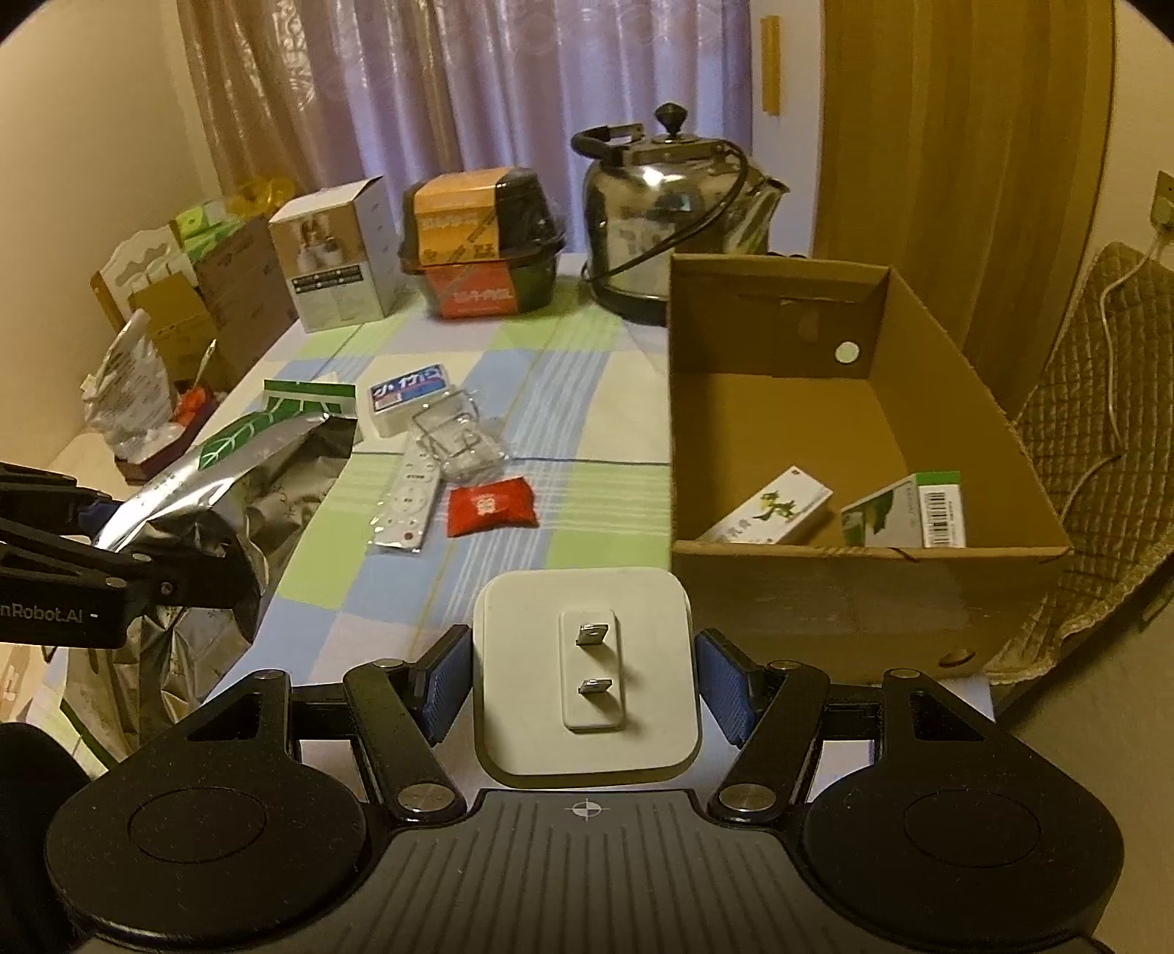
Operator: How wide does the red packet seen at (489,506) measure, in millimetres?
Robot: 37 millimetres
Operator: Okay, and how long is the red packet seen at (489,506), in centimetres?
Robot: 7 centimetres
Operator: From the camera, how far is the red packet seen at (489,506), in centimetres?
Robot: 41 centimetres
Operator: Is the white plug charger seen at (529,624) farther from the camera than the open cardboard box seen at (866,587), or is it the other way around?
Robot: the open cardboard box
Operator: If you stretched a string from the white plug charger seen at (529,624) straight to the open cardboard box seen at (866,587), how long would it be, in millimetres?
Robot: 173 millimetres
